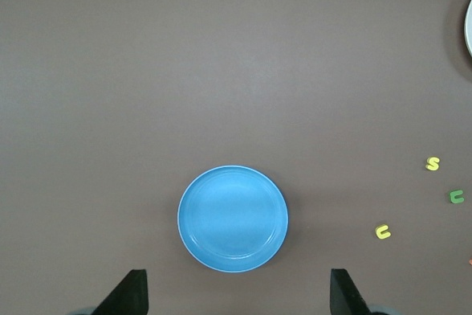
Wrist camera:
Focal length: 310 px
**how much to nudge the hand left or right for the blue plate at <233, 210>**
3.9 centimetres left

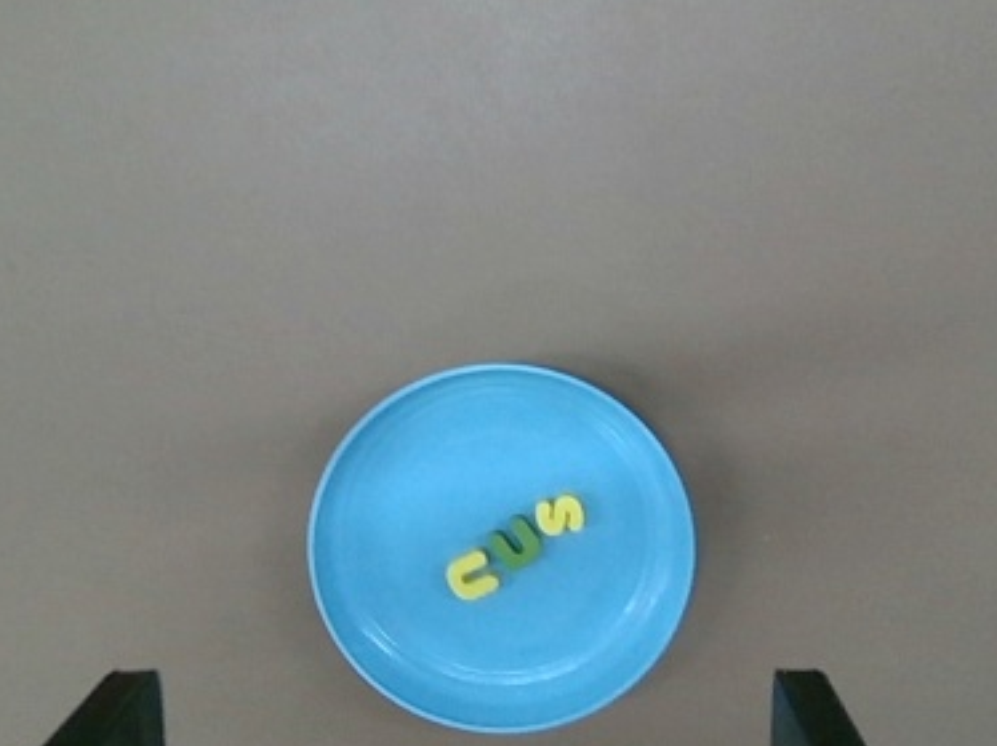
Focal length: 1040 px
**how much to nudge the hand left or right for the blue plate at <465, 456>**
2.7 centimetres left

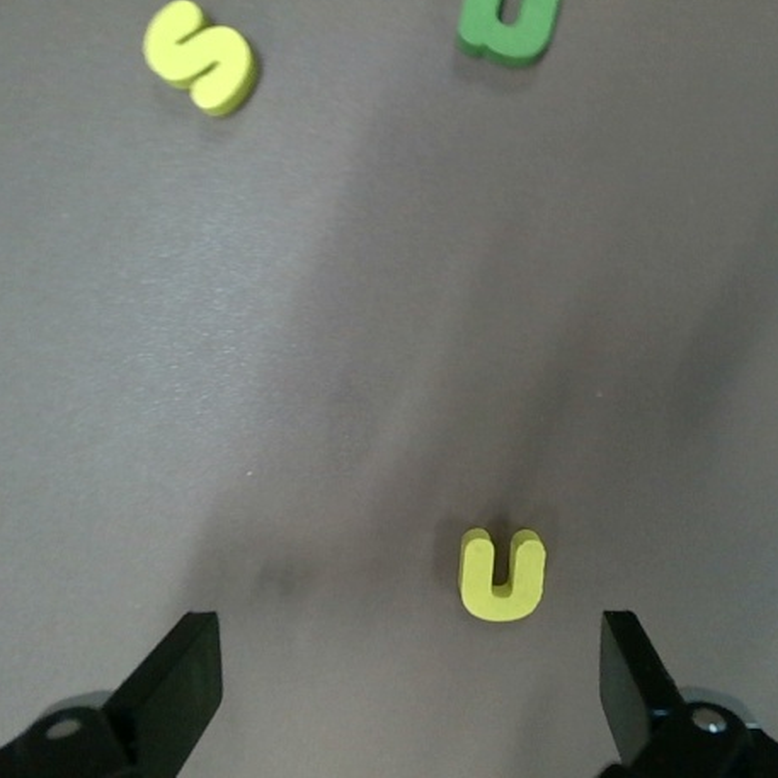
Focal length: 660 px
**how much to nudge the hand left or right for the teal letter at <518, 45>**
2.7 centimetres right

